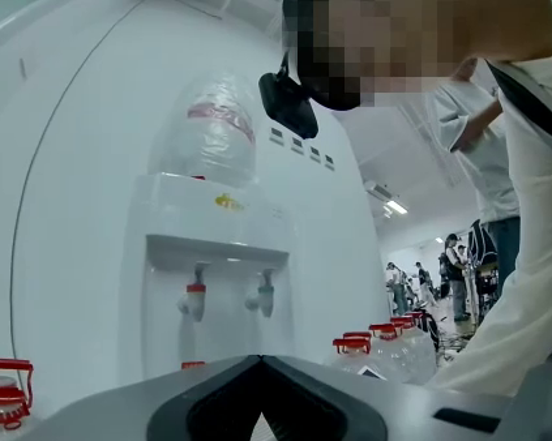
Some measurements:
> If I'm looking through this camera, how far away is the spot at (x=286, y=303) (meters)?
0.34
> If I'm looking through this camera, how far away is the spot at (x=372, y=197) (meters)?
4.78
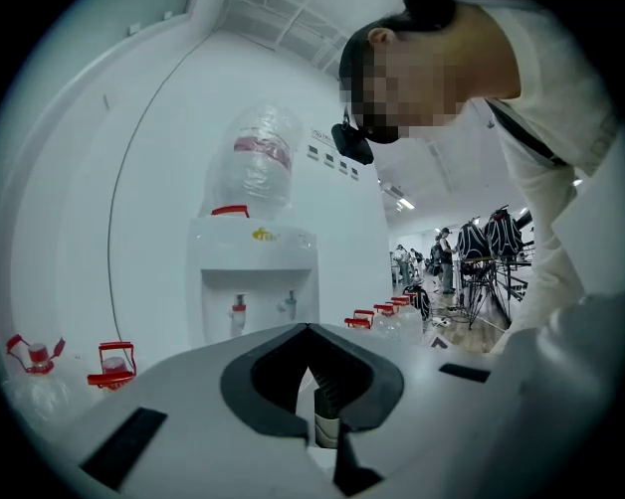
> If I'm looking through this camera, how far away is the spot at (x=422, y=210) (meters)?
5.58
> If I'm looking through this camera, how far away is the spot at (x=419, y=152) (meters)?
3.02
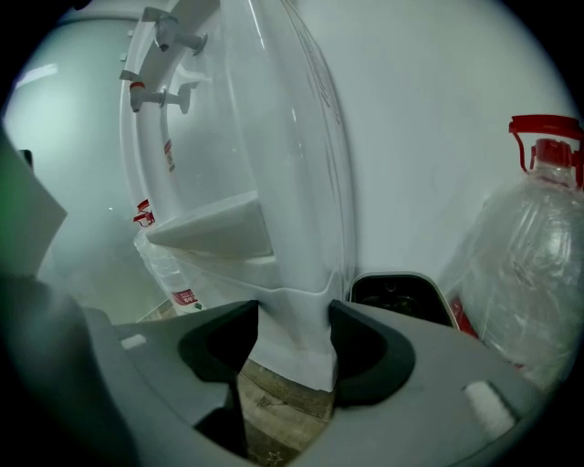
> If I'm looking through this camera, how far away is the spot at (x=249, y=309) (meters)?
0.08
> If I'm looking through this camera, how far away is the spot at (x=392, y=181) (meters)?
0.24
